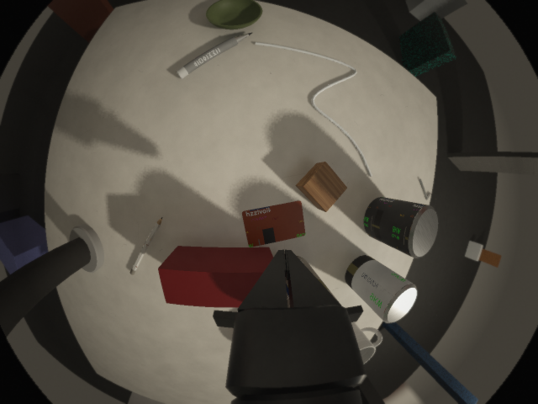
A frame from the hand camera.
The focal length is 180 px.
Operator: The marker at (x=209, y=55) — left of the gripper or not? (Y/N)
Robot: Y.
Operator: Which is nearer the gripper, the pencil at (x=145, y=246) or the block at (x=322, y=186)? Tell me briefly.
Robot: The block, it's closer.
Operator: side-to-side offset of the can at (x=402, y=225) from fingertips
Round it. Tell me briefly.
Robot: Roughly 16 cm to the right for the can at (x=402, y=225).
Operator: by how far is the marker at (x=209, y=55) above or below the gripper axis in the wrist cam image
Round it. Tell me briefly.
Robot: Offset is 22 cm up.
